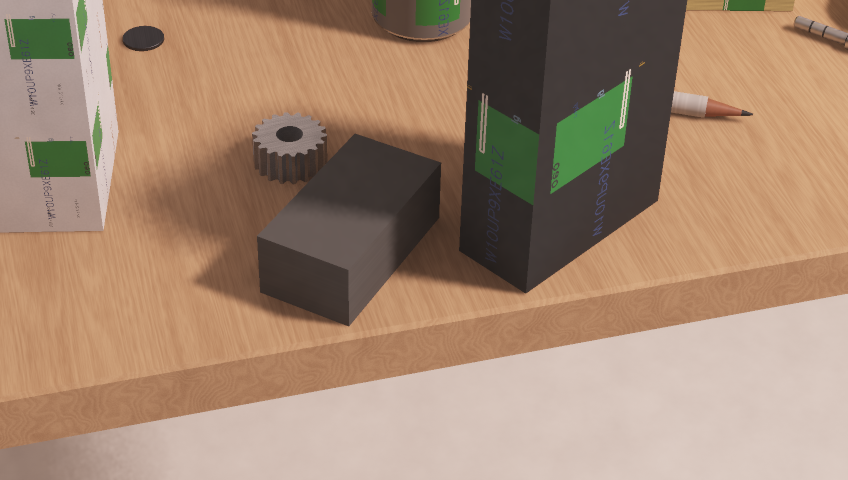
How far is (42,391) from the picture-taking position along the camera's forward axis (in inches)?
25.49

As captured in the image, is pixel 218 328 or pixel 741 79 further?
pixel 741 79

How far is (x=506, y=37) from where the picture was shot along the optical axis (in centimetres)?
62.8

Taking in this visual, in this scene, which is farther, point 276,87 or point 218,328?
point 276,87

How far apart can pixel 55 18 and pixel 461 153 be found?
0.684 feet

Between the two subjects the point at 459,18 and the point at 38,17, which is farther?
the point at 459,18

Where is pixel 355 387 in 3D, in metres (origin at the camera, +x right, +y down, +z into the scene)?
(-0.077, 0.167, 1.858)

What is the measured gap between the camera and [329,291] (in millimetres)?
671

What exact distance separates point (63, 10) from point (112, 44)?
18.7 centimetres

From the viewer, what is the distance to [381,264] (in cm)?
68.9

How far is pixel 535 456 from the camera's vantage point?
5.853 feet

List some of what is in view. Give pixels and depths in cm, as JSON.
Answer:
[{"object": "coin", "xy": [143, 38], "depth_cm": 83.4}]

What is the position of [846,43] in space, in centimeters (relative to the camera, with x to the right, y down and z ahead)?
(21.6, -10.0, 83.9)

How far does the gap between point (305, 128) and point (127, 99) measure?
100 mm

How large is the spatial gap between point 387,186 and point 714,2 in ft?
0.848

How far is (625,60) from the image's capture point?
0.663 metres

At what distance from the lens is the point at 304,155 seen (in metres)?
0.741

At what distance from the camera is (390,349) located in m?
0.685
